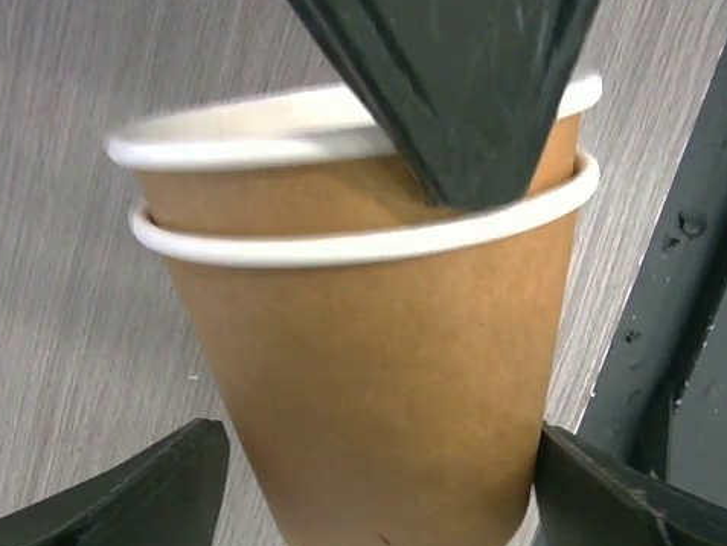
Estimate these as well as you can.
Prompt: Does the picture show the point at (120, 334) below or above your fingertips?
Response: above

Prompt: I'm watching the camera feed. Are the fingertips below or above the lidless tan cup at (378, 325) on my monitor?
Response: below

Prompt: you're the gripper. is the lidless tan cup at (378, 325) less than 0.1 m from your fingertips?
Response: yes

